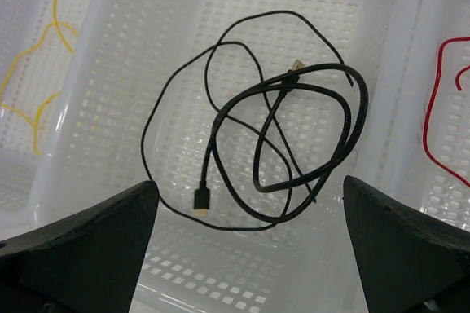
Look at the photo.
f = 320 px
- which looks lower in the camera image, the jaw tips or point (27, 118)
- the jaw tips
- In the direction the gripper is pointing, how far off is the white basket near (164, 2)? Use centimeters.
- 24.9 centimeters
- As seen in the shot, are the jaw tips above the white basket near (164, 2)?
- no
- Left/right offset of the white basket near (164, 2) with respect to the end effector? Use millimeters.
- left: 95 millimeters
